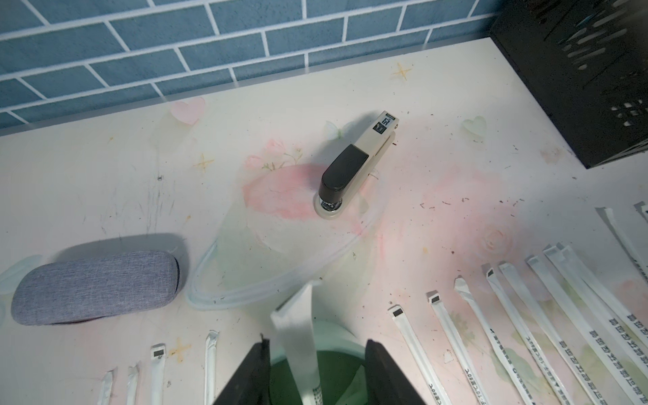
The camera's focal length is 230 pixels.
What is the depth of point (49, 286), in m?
0.226
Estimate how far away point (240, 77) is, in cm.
37.2
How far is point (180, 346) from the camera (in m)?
0.240
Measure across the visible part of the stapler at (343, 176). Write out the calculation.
Actual span ≈ 15.0 cm
Edges: (318, 213), (389, 113)
Apparent span = √((389 − 318)² + (213 − 113)²) = 123 px
